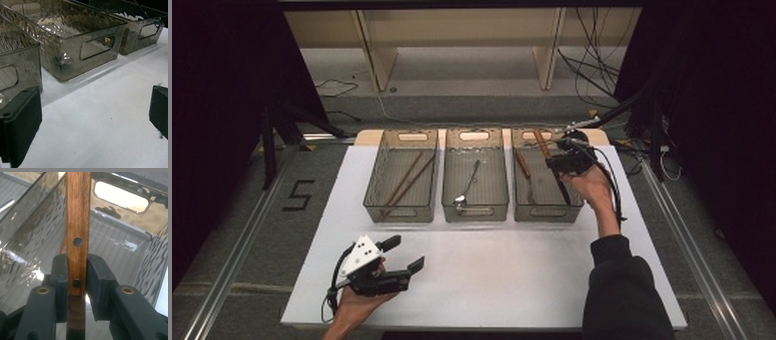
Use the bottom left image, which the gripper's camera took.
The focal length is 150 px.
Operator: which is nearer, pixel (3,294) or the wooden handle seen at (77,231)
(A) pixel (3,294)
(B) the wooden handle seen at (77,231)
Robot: B
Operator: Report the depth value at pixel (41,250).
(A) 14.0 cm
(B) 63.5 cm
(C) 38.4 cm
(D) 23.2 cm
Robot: D
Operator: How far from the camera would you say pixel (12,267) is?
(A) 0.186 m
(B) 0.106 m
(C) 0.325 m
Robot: A
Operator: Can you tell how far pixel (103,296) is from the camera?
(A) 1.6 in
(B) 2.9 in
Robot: B
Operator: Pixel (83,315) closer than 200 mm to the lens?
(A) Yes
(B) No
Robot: A
